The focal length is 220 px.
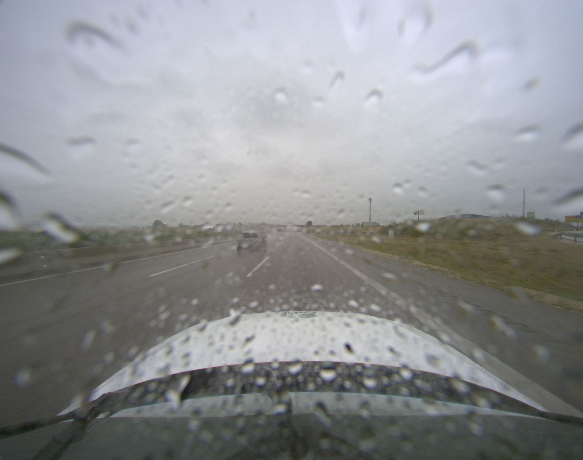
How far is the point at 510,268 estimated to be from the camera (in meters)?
9.11

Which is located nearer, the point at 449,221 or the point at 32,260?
the point at 32,260

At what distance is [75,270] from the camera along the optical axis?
8629 mm

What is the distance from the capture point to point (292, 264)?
9.42 m

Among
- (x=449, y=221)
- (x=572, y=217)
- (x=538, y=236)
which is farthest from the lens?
(x=572, y=217)

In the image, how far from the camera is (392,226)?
57640 mm

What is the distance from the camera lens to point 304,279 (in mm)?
6589

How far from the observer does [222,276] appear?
23.6 feet

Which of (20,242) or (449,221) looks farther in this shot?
(449,221)

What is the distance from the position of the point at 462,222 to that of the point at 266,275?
33.6 meters

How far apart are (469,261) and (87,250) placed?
19.0 meters

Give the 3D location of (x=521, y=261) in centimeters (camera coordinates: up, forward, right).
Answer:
(-142, 958, 989)

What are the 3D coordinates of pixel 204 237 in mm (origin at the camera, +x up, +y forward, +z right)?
(-941, 24284, -10136)

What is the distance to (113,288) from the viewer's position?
5.58m

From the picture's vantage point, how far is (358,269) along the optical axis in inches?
324

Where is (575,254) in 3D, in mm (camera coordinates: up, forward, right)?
(-1300, 11077, 14206)

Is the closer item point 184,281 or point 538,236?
point 184,281

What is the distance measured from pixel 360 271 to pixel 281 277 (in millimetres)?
2858

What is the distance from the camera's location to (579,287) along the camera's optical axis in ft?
21.6

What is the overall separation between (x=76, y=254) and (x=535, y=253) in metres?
22.5

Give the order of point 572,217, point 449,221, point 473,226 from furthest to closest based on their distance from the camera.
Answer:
1. point 572,217
2. point 449,221
3. point 473,226

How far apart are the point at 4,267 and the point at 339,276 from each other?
11.6 meters

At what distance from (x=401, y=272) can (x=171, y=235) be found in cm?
1805
